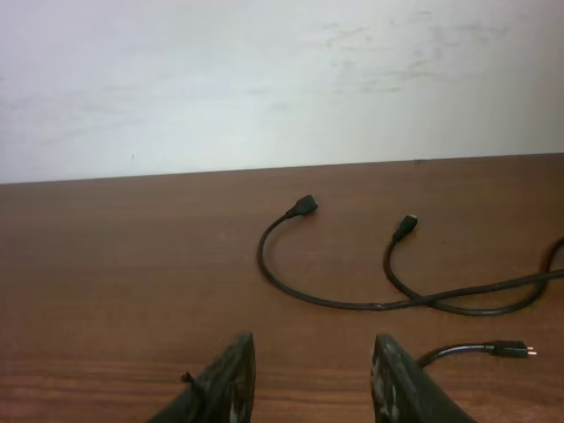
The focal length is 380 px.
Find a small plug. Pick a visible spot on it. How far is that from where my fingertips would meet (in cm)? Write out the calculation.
Where the fingertips would meet: pixel (315, 351), depth: about 9.5 cm
Small plug: pixel (503, 348), depth: about 28.5 cm
Ahead = object depth - fingertip depth = 28.5 - 9.5 = 19.0 cm
Right of the fingertips: about 14.1 cm
Down from the fingertips: about 6.8 cm
Total distance = sqrt(ahead^2 + right^2 + down^2) = sqrt(19.0^2 + 14.1^2 + 6.8^2) = 24.6 cm
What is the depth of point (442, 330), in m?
0.31
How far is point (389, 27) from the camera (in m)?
0.52
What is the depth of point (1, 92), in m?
0.59
